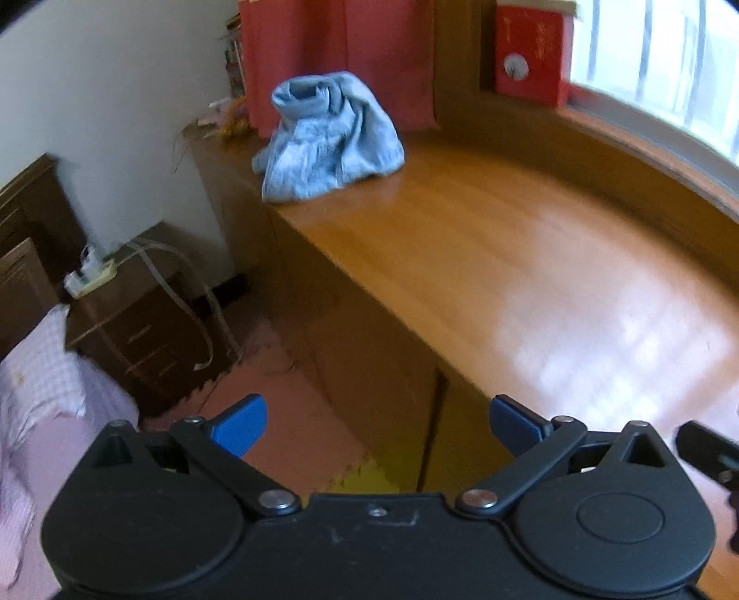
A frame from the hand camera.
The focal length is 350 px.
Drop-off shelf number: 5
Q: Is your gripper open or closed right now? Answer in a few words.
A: It is open
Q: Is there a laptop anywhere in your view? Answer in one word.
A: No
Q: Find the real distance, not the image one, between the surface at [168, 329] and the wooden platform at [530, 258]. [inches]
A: 37.7 in
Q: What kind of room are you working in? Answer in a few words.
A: A bedroom
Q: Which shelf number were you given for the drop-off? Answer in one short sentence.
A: The drop-off shelf is number 5.
